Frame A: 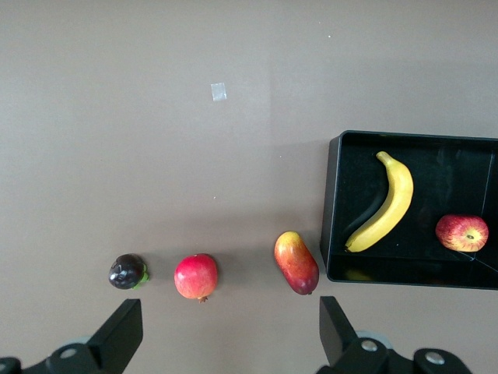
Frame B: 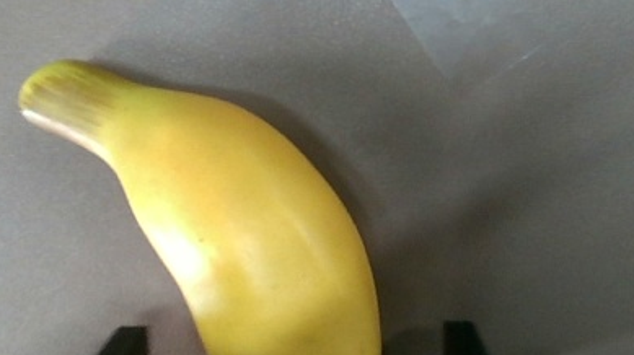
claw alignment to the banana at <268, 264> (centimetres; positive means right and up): [+0, +3]
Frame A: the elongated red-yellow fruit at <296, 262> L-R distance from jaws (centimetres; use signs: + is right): +9
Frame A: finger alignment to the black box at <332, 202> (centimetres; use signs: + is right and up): [+14, +2]
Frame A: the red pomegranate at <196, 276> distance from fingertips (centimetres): 38
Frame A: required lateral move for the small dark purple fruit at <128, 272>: left
